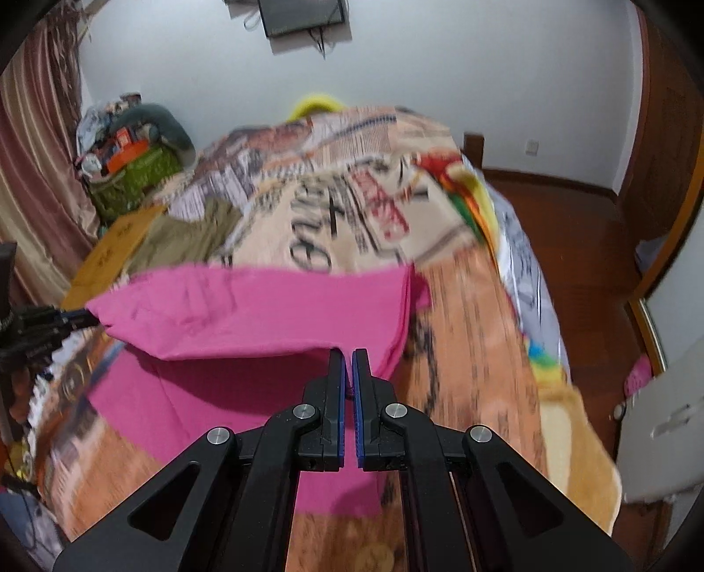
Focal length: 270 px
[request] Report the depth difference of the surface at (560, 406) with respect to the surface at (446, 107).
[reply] -0.962 metres.
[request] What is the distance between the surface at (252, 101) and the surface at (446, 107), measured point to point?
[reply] 1.072 metres.
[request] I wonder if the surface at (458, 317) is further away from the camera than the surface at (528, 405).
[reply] Yes.
